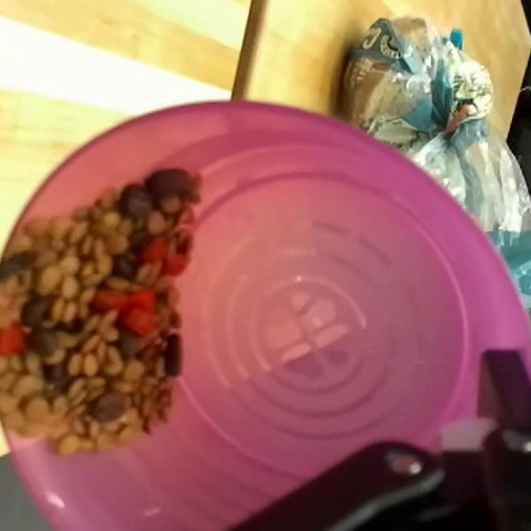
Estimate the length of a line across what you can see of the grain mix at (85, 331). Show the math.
True size: about 5.7 cm
Edges: (71, 454), (102, 194)
Size in the image = sqrt((102 - 71)^2 + (454 - 194)^2) = 262 px
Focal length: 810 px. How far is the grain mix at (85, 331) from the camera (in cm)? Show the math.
Distance from the camera = focal length * true size / size in the image = 810 * 5.7 / 262 = 17.6 cm
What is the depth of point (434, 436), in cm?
18.7
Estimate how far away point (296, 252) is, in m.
0.183
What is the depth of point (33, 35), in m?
0.328
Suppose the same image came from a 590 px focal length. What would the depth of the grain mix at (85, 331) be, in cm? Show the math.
Distance from the camera = focal length * true size / size in the image = 590 * 5.7 / 262 = 12.8 cm
